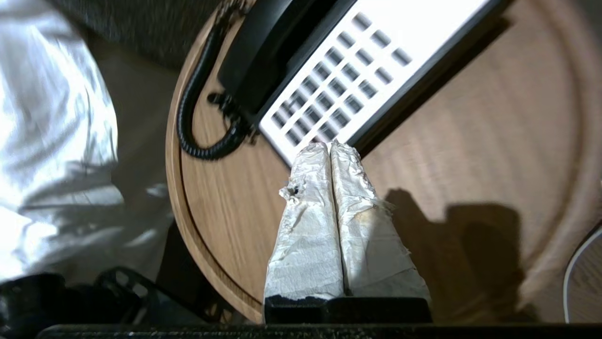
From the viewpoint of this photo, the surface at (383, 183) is 10.4 inches away.
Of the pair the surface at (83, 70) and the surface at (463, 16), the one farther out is the surface at (83, 70).
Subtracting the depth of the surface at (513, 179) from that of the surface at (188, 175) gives 5.3 inches.
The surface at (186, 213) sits 14.0 inches from the camera.
